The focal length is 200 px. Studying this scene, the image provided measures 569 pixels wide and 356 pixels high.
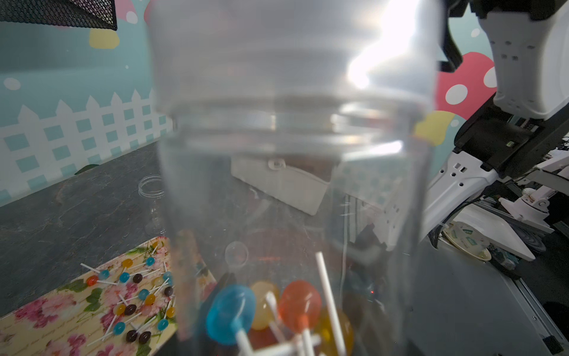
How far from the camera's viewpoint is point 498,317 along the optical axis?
1.661ft

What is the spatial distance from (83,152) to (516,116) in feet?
2.984

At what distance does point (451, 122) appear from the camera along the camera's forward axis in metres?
0.588

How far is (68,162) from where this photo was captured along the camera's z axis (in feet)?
1.684

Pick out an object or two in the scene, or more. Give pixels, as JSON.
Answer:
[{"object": "jar", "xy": [292, 153]}]

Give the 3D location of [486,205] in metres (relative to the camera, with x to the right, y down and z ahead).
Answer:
(1.020, 0.156, 1.016)

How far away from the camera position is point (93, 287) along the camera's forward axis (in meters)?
0.330

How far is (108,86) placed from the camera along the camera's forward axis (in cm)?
54.6

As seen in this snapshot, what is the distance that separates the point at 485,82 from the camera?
523mm

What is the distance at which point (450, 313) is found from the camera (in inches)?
18.88

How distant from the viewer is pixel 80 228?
1.321ft

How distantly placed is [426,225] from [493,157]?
0.137 metres

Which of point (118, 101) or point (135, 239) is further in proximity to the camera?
point (118, 101)

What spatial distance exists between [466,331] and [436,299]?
71 mm

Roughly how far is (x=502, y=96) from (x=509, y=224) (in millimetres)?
1071

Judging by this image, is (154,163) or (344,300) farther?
(154,163)

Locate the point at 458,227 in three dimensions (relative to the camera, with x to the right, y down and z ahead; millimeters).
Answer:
(627, 188, 725)

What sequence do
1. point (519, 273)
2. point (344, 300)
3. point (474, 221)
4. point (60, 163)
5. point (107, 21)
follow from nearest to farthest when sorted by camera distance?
point (344, 300) → point (107, 21) → point (60, 163) → point (519, 273) → point (474, 221)
